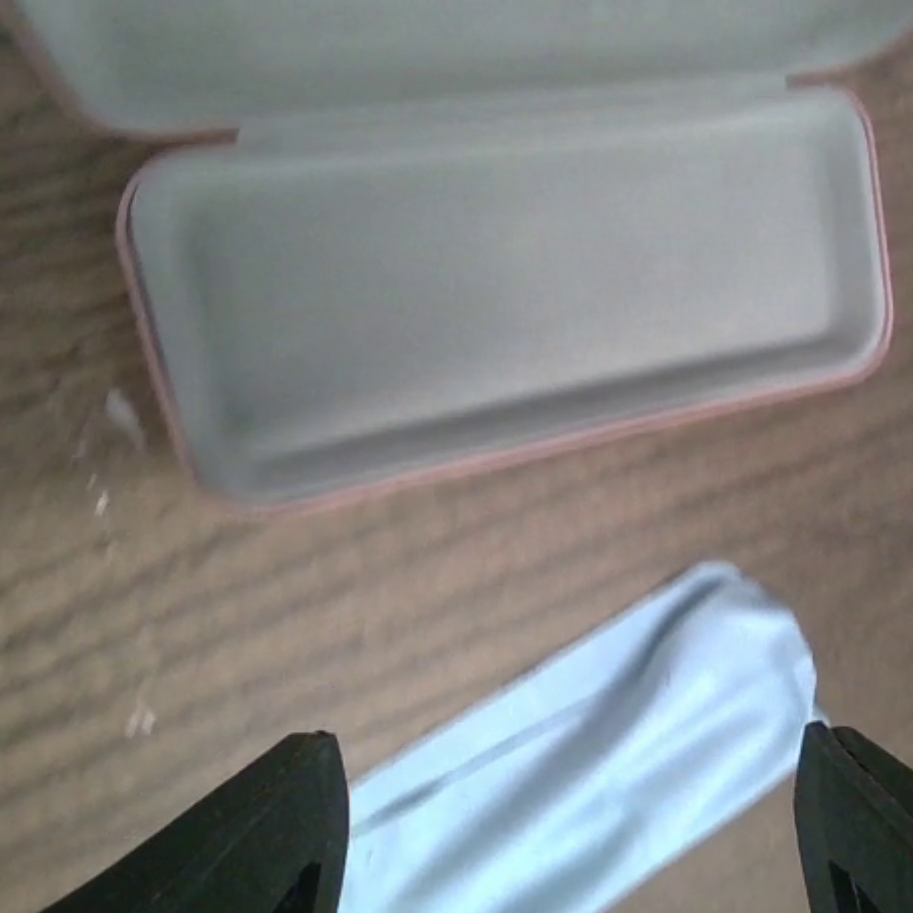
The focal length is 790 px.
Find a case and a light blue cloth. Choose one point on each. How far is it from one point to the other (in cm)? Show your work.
Case: at (460, 231), depth ≈ 17.2 cm
Light blue cloth: at (494, 837), depth ≈ 19.1 cm
Gap in the image plane ≈ 14.1 cm
Depth gap = 19.1 − 17.2 = 1.9 cm
Total distance = √(gap in the image plane² + depth gap²) = √(14.1² + 1.9²) = 14.2 cm
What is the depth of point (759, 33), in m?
0.188
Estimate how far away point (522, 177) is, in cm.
17.5
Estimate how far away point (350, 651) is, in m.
0.177
